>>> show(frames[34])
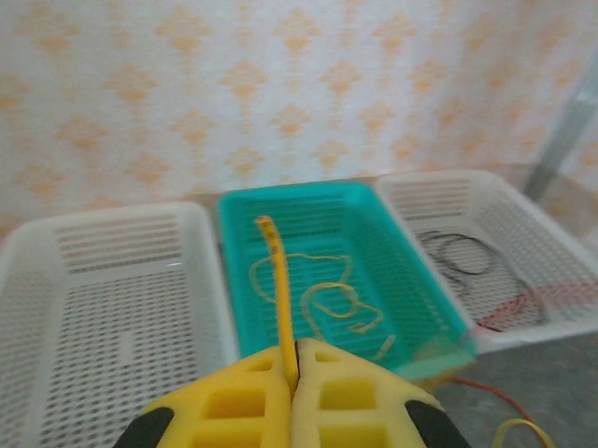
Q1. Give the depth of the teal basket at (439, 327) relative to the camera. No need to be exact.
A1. 454 mm

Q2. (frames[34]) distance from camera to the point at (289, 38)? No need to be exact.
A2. 477 mm

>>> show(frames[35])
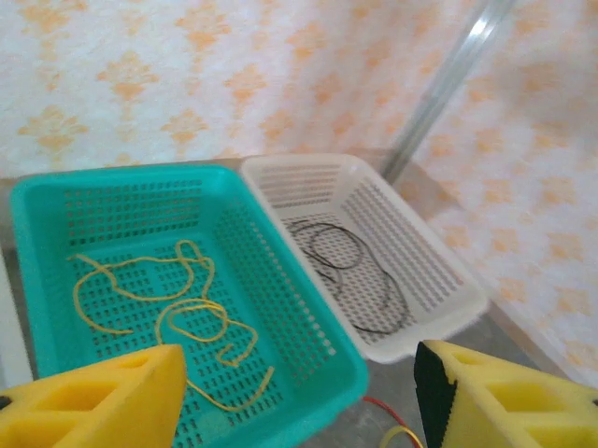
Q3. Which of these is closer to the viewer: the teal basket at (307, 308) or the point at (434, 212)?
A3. The teal basket at (307, 308)

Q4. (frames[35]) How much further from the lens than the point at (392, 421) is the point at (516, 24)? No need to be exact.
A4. 147 mm

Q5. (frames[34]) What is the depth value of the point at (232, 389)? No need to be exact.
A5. 71 mm

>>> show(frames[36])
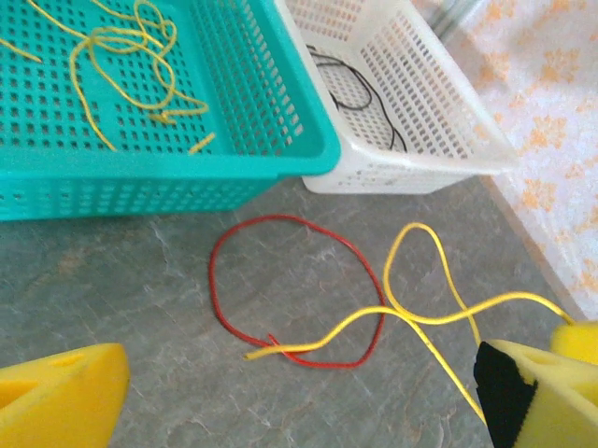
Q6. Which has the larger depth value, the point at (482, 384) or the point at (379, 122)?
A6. The point at (379, 122)

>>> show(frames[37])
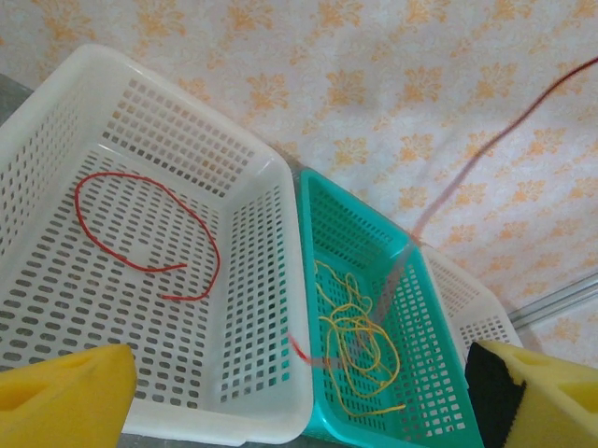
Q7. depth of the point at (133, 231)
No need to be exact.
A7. 391 mm

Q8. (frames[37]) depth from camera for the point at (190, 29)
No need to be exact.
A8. 391 mm

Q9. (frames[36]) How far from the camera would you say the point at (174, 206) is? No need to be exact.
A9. 270 mm

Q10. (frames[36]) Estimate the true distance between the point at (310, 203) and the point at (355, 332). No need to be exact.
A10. 132 mm

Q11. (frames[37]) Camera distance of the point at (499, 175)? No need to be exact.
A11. 563 mm

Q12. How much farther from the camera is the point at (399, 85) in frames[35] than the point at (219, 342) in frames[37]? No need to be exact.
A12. 274 mm

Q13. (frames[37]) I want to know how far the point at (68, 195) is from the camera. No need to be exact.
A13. 363 mm

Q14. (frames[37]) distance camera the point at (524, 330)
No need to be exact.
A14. 842 mm

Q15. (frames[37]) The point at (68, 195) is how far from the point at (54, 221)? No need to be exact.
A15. 37 mm

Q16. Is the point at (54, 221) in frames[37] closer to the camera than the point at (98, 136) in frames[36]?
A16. No

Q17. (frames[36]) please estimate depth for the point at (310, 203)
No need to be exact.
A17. 370 mm

